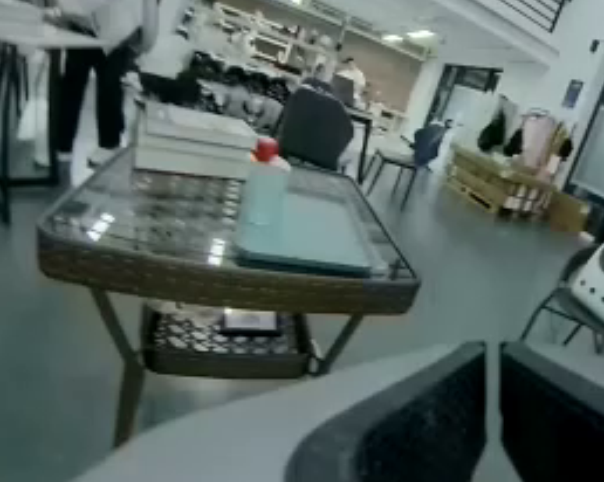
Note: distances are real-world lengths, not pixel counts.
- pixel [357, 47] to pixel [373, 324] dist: 19 ft
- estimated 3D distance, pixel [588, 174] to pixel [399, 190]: 9 ft
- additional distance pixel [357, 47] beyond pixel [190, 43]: 6 ft
